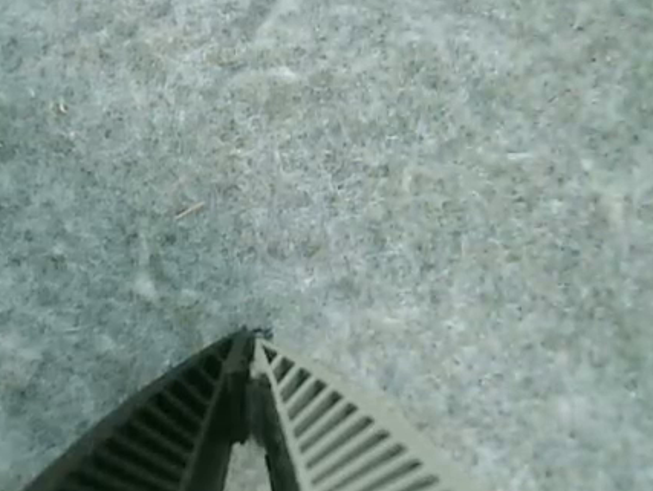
Tell me the distance between the camera and the spot at (100,453). Tell me briefly.
Answer: Roughly 92 mm.
Okay, the spot at (364,484) versus the spot at (318,29): which one's closer to the camera? Tell me briefly.
Answer: Looks like the spot at (364,484).
Q: distance between the spot at (25,476) and the spot at (100,453)? Tell me briefly.
Answer: It comes to 50 mm.
Compute the norm of the vector from the spot at (318,29) to the spot at (98,323). Tell me briefly.
Answer: Estimated: 74 mm.
Need depth of the spot at (98,323) from the camera. Tell me briefly.
Answer: I'd say 134 mm.
need distance the spot at (612,392) to the spot at (90,208)
Tell me briefly.
Answer: Roughly 108 mm in a straight line.
camera to the spot at (612,392) distance pls
Tell me briefly.
Answer: Looks like 137 mm.
From this vantage point, how far off is the spot at (90,208)? Tell me briefly.
Answer: Around 136 mm.
